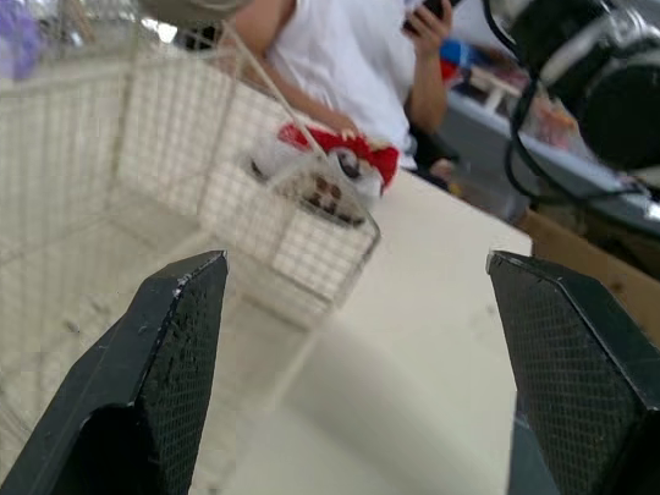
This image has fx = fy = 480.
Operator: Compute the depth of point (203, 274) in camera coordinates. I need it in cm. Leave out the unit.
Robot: 8.4
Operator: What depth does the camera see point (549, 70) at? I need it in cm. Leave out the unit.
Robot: 29.8
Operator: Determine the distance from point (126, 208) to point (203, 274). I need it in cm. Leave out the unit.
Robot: 36.9
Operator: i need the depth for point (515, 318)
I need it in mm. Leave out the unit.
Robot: 93
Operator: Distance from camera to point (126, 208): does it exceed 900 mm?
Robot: No
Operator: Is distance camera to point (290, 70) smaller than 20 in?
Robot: No
